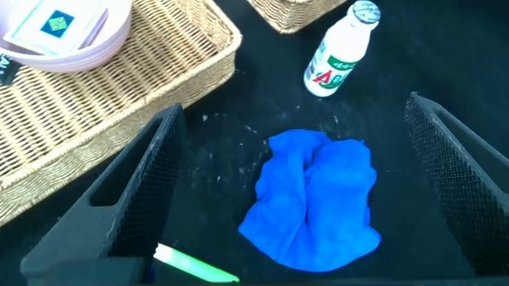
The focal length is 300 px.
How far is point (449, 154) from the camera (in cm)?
9.6
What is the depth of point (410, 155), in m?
0.41
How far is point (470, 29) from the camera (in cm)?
55.5
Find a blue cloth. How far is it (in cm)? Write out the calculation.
Position in the image: (306, 226)
Edge pixels: (255, 188), (369, 214)
Size in pixels = √((369 - 255)² + (214 - 188)²) = 117 px
Real size ≈ 12.6 cm
Distance from the camera = focal length × real size / size in pixels = 300 × 12.6 / 117 = 32.3 cm
